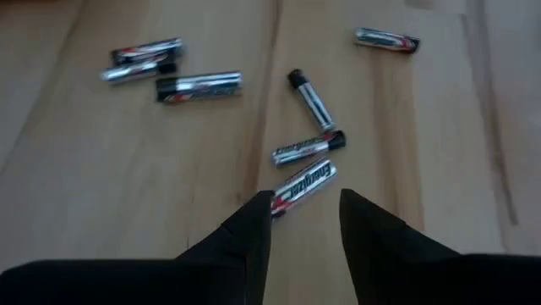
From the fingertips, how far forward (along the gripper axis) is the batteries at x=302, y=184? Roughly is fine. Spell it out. Thirty-six millimetres
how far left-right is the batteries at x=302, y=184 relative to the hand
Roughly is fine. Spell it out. Five millimetres to the right
